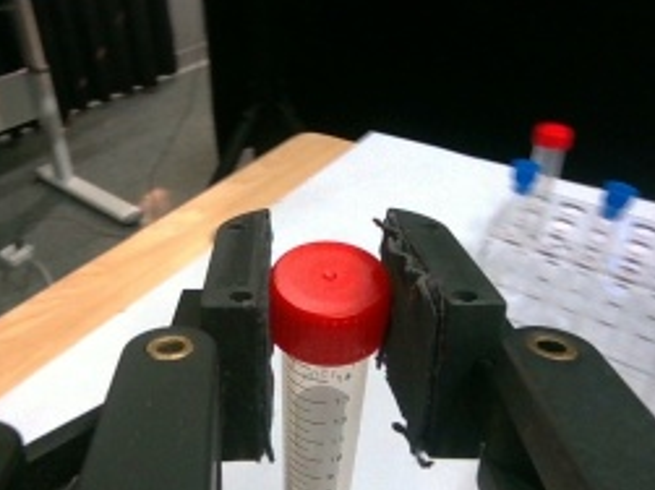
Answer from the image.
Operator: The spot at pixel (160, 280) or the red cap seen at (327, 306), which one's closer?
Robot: The red cap seen at (327, 306)
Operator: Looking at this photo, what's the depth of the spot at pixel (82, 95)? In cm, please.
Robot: Approx. 222.8 cm
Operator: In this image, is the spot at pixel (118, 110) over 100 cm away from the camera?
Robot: Yes
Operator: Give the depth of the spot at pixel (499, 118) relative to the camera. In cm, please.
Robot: Approx. 114.4 cm
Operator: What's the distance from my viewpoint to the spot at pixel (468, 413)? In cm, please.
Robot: Approx. 7.8 cm
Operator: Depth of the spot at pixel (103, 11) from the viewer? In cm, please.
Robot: Approx. 216.5 cm
